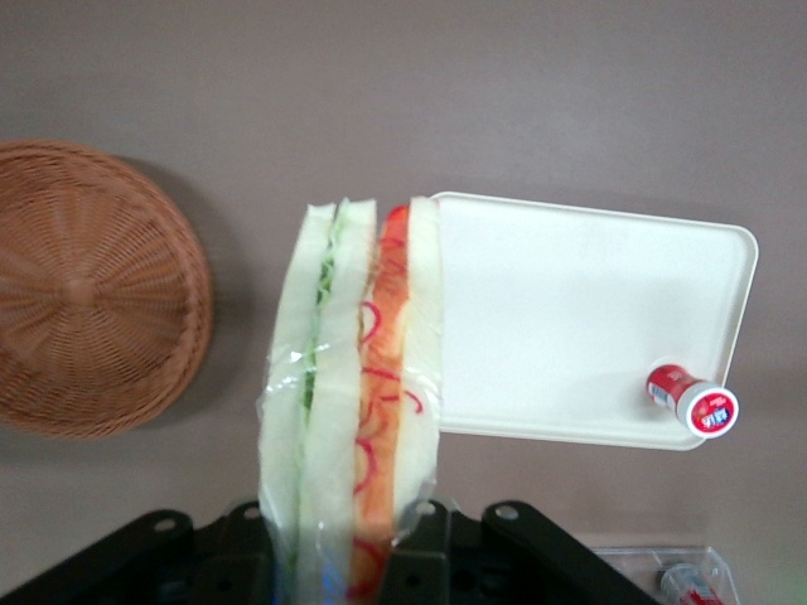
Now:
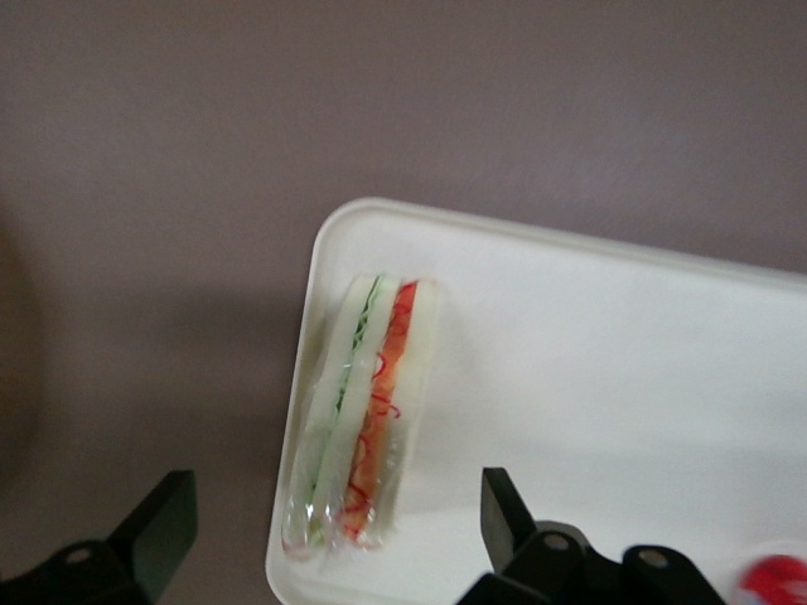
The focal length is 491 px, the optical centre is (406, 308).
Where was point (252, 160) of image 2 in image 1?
[375, 176]
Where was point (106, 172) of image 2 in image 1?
[290, 186]
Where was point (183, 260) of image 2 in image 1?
hidden
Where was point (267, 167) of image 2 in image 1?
[384, 179]
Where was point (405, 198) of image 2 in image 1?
[460, 193]
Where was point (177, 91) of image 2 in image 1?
[330, 139]
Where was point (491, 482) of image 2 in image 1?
on the gripper
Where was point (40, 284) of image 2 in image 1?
[251, 252]
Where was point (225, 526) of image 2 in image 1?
hidden
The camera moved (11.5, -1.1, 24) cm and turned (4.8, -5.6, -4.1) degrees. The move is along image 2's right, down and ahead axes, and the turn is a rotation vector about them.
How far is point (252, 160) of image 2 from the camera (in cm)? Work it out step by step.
In image 1: (375, 176)
Lens distortion: small
Corrected for the turn = (375, 176) rotated by (-4.8, 5.6, 4.1) degrees = (431, 219)
Disparity in x = 431 − 252 = 179 px
Pixels from centre = 431 − 406 = 25 px
Depth = (focal length × move right − pixels from centre × move ahead) / disparity = (491 × 11.5 − 25 × 24) / 179 = (5646.5 − 600) / 179 = 5046.5 / 179 = 28.2 cm
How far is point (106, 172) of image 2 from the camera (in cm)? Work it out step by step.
In image 1: (290, 186)
Lens distortion: small
Corrected for the turn = (290, 186) rotated by (-4.8, 5.6, 4.1) degrees = (348, 225)
Disparity in x = 348 − 106 = 242 px
Pixels from centre = 348 − 406 = -58 px
Depth = (focal length × move right − pixels from centre × move ahead) / disparity = (491 × 11.5 − (-58) × 24) / 242 = (5646.5 − (-1392)) / 242 = 7038.5 / 242 = 29.1 cm
